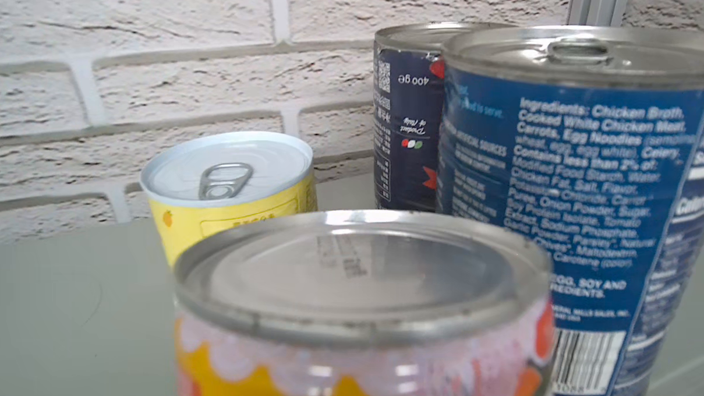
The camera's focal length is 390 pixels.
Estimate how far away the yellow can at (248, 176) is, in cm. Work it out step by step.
Physical size ≈ 7.0 cm
Edges: (152, 213), (311, 153)
Size in the image = sqrt((311 - 152)^2 + (213 - 153)^2) = 170 px
Distance = focal length * physical size / size in the image = 390 * 7.0 / 170 = 16.1 cm
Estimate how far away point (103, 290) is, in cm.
20.0
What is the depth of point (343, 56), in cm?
32.7
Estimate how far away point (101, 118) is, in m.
0.291
